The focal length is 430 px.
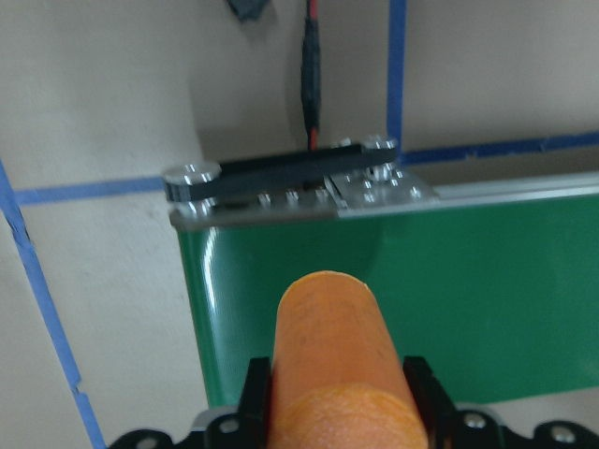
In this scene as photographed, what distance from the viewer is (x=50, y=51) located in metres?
0.230

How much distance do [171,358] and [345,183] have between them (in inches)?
7.60

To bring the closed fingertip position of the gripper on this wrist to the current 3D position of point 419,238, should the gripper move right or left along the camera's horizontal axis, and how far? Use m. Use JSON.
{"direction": "right", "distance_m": 0.049}

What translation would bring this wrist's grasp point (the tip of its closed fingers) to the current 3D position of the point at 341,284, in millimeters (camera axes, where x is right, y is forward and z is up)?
(3, 12, 34)

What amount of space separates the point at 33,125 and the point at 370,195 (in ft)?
0.631

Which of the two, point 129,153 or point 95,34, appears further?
point 129,153

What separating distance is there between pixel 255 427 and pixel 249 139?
0.187 m

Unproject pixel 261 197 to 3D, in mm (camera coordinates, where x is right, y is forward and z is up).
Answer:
(-20, 215, 14)

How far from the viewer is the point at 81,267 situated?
285 mm

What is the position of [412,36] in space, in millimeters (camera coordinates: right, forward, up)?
(64, 252, 110)

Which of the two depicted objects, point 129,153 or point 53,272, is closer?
point 129,153

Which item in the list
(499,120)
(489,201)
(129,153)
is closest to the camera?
(489,201)

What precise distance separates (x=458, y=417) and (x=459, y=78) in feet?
0.717

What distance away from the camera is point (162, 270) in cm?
29.3

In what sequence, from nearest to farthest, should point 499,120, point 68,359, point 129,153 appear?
point 129,153
point 499,120
point 68,359

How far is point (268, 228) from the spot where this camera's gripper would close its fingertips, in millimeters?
81

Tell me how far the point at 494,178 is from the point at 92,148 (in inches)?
10.19

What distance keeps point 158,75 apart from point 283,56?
0.231 ft

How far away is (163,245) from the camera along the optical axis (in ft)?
0.937

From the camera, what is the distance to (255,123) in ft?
0.854

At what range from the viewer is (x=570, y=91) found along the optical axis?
280 mm

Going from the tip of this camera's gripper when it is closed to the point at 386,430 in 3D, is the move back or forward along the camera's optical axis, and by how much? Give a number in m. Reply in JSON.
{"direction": "back", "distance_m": 0.053}

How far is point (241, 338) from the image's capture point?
23.6 centimetres

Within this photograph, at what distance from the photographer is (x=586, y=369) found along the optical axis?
0.932ft

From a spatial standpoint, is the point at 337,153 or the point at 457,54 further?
the point at 457,54

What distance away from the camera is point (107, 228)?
276 millimetres

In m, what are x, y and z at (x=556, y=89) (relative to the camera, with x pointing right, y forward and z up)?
(0.164, 0.278, 0.088)
